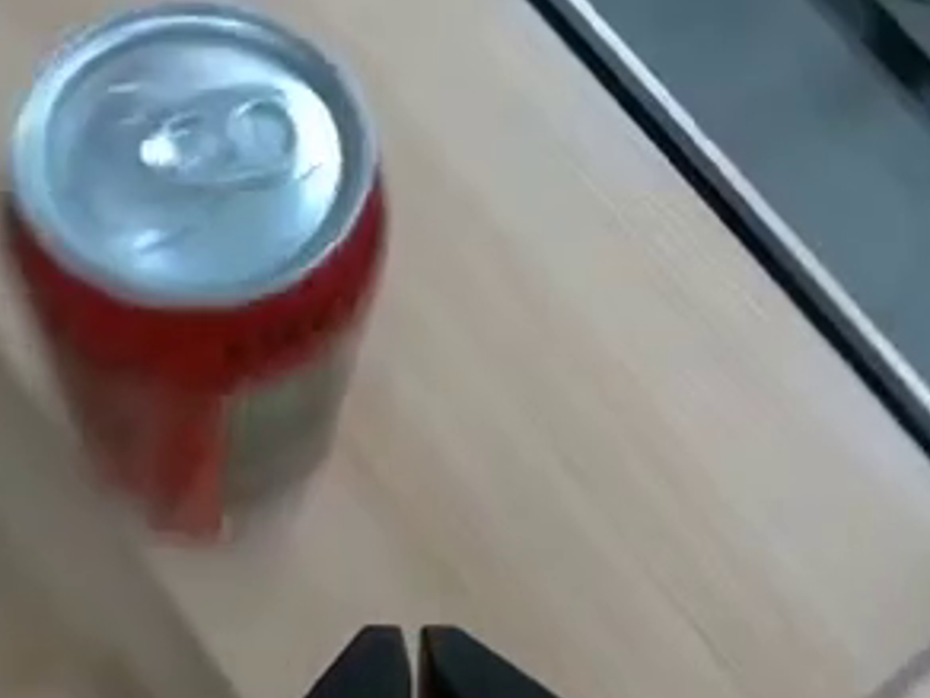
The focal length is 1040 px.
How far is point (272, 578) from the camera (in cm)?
26.3
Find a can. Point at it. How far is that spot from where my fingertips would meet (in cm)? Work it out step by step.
Where the fingertips would meet: pixel (432, 677), depth ≈ 10.9 cm
Can: pixel (192, 205), depth ≈ 15.4 cm
Forward = object depth - fingertip depth = 15.4 - 10.9 = 4.5 cm
Right of the fingertips ≈ -3.1 cm
Down from the fingertips ≈ -6.2 cm
Distance = sqrt(forward^2 + right^2 + down^2) = sqrt(4.5^2 + (-3.1)^2 + (-6.2)^2) = 8.3 cm
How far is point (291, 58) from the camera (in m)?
0.16
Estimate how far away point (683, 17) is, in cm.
145.3
